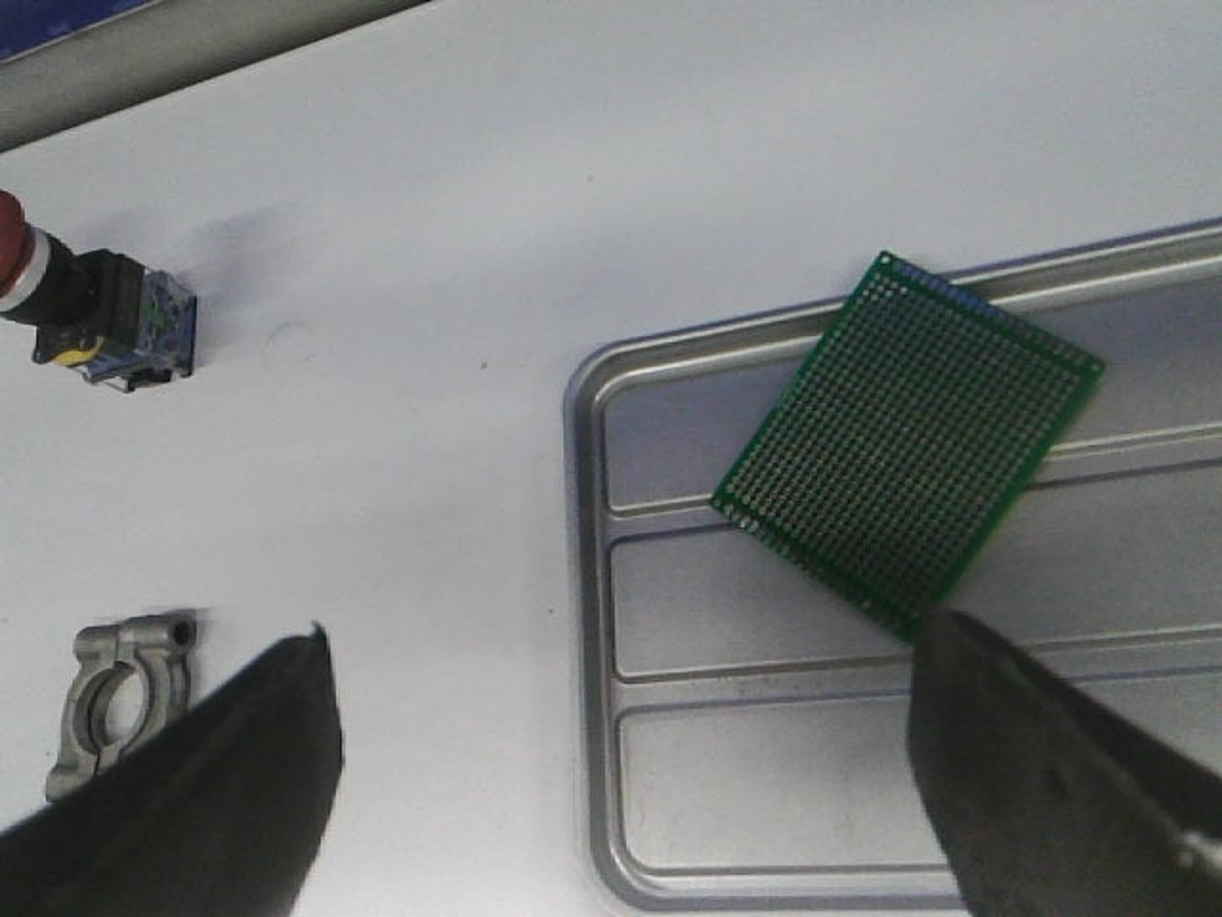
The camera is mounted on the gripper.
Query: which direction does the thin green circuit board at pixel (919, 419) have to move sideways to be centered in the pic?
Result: left
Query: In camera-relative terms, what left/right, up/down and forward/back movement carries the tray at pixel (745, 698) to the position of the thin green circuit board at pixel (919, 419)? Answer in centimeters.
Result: right by 4.4 centimeters, up by 6.9 centimeters, forward by 0.4 centimeters
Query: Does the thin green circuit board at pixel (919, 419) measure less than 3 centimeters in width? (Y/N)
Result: N
